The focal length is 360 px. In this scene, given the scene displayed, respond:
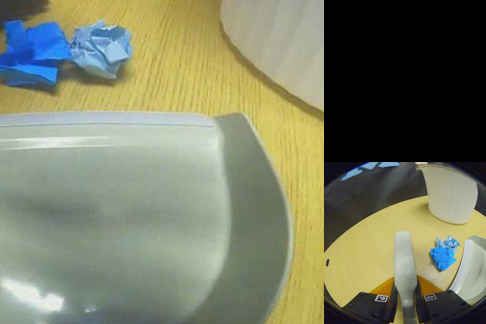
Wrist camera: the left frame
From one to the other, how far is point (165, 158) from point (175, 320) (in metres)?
0.088

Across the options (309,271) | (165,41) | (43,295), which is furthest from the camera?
(165,41)

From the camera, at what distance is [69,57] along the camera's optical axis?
0.784ft

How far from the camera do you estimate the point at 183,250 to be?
0.163m

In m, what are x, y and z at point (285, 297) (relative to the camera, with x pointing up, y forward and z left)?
(-0.076, 0.180, -0.072)

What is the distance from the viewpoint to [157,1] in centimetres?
33.3

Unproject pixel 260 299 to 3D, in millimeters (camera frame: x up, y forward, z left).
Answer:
(-56, 130, -41)

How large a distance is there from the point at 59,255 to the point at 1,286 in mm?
30

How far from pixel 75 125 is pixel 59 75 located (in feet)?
0.293

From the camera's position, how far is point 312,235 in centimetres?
20.5

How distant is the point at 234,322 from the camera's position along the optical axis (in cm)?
12.7

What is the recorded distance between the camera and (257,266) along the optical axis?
145 mm

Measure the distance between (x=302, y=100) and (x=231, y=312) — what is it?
0.205 meters

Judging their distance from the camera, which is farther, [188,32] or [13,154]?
[188,32]

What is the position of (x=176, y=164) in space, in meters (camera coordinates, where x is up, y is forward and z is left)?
(-0.001, 0.185, -0.007)

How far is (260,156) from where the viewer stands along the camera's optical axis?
17.4 cm

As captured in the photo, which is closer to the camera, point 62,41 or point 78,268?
point 78,268

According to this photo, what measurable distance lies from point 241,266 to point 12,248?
10.3 centimetres

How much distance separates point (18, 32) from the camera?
0.238 metres

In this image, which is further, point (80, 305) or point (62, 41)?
point (62, 41)

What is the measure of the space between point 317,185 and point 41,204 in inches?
6.83

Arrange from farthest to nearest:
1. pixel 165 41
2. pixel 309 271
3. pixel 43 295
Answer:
pixel 165 41 → pixel 309 271 → pixel 43 295

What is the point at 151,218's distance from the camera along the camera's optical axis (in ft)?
0.558
